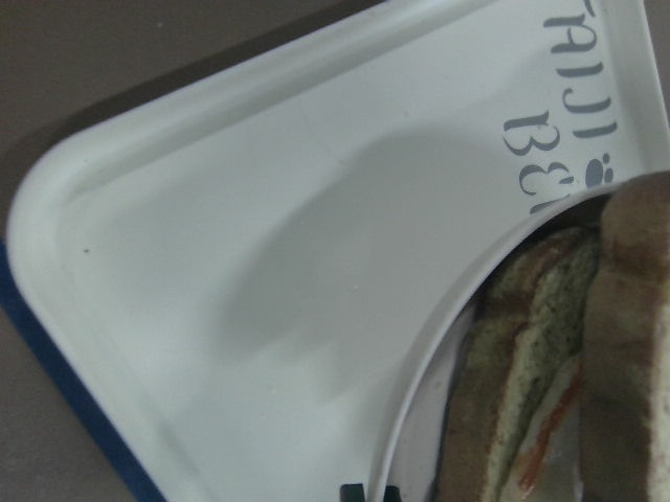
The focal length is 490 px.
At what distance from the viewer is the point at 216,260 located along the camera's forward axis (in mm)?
162

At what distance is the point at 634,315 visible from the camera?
4.46 inches

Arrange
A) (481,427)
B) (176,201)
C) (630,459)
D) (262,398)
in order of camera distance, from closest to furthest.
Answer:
(630,459) < (481,427) < (176,201) < (262,398)

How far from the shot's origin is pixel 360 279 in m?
0.185

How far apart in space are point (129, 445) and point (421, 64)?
168 mm

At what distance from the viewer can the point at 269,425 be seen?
177 mm

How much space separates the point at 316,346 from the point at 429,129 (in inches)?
3.71

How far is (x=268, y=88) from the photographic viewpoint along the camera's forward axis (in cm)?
16.1

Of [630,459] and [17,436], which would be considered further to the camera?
[17,436]

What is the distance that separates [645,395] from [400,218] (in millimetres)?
103

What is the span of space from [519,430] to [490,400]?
0.034 feet

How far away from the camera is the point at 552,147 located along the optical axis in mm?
216

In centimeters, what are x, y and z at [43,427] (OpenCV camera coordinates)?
(-9.0, 5.3, 14.9)

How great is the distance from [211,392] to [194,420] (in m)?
0.011

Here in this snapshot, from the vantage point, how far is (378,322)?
0.626 ft

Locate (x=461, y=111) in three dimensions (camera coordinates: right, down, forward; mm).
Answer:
(50, -57, 194)

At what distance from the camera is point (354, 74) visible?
0.174 meters

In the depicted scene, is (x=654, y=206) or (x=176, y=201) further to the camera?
(x=176, y=201)

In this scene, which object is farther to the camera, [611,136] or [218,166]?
[611,136]

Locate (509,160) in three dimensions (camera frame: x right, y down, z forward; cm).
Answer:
(7.4, -4.0, 20.7)

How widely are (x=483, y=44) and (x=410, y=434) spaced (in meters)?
0.151

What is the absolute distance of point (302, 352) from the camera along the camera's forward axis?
7.04 inches

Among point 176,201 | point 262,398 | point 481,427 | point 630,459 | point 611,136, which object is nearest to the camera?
point 630,459
